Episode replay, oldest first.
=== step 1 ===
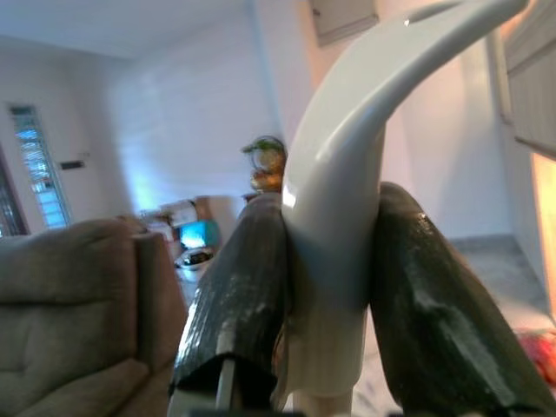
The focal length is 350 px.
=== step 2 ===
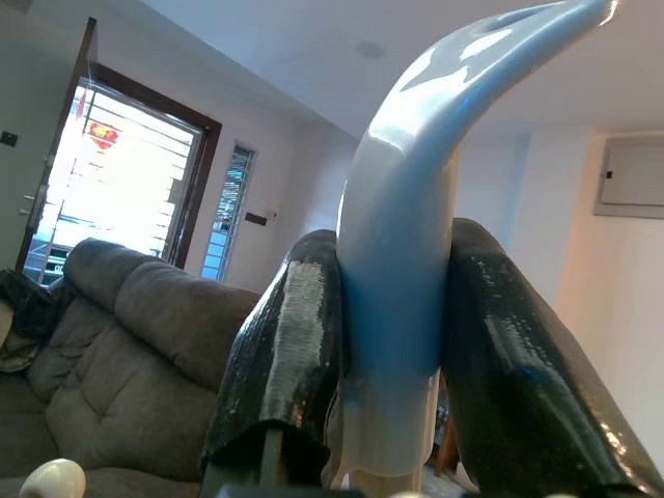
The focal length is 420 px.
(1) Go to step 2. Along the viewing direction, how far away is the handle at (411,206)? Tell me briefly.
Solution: I'd say 6.7 centimetres.
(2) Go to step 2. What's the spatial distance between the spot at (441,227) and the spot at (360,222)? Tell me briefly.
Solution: Straight line: 1.3 centimetres.
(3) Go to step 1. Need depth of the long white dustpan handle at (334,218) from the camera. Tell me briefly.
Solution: Roughly 7.0 centimetres from the viewpoint.
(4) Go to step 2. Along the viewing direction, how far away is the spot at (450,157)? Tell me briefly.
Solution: That's 6.6 centimetres.
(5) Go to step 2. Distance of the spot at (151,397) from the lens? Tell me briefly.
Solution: Around 89.6 centimetres.
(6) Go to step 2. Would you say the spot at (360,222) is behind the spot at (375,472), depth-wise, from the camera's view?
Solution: no
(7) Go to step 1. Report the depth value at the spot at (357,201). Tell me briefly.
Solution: Roughly 6.9 centimetres.
